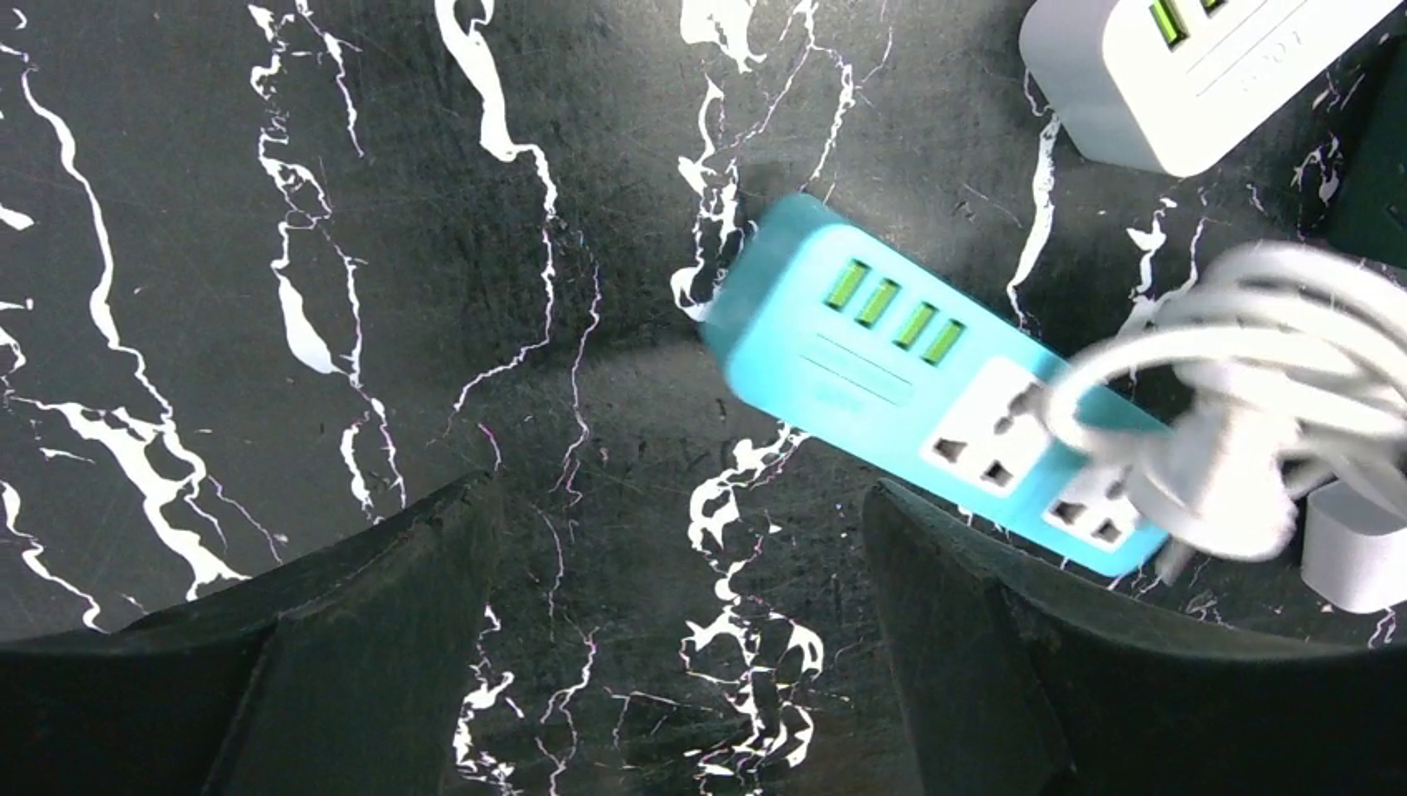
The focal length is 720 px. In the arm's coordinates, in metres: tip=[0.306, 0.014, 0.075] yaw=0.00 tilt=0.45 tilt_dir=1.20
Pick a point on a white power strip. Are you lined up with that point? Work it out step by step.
White power strip: pixel (1165, 75)
Going straight down, the gripper lands at: (644, 375)
Error right in the image ~ 0.113 m
Error up in the image ~ 0.079 m
Image right, in the arm's axes = (cos(yaw), sin(yaw)) = (cos(0.00), sin(0.00)) = (1.000, 0.000)
Image up, in the arm's axes = (-sin(yaw), cos(yaw)) = (0.000, 1.000)
Move = error right * image right + error up * image up = 0.113 * (1.000, 0.000) + 0.079 * (0.000, 1.000) = (0.113, 0.079) m
New position = tip + move = (0.306, 0.014) + (0.113, 0.079) = (0.419, 0.093) m
Length of the move = sqrt(0.113**2 + 0.079**2) = 0.138 m
Lined up (within 0.02 m)? 0.138 >= 0.02, so no
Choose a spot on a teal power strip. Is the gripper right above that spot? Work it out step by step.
Teal power strip: pixel (861, 352)
Going straight down, the gripper lands at: (644, 375)
Error right in the image ~ 0.049 m
Error up in the image ~ 0.017 m
Image right, in the arm's axes = (cos(yaw), sin(yaw)) = (cos(0.00), sin(0.00)) = (1.000, 0.000)
Image up, in the arm's axes = (-sin(yaw), cos(yaw)) = (0.000, 1.000)
Move = error right * image right + error up * image up = 0.049 * (1.000, 0.000) + 0.017 * (0.000, 1.000) = (0.049, 0.017) m
New position = tip + move = (0.306, 0.014) + (0.049, 0.017) = (0.355, 0.031) m
Length of the move = sqrt(0.049**2 + 0.017**2) = 0.052 m
Lined up (within 0.02 m)? 0.052 >= 0.02, so no
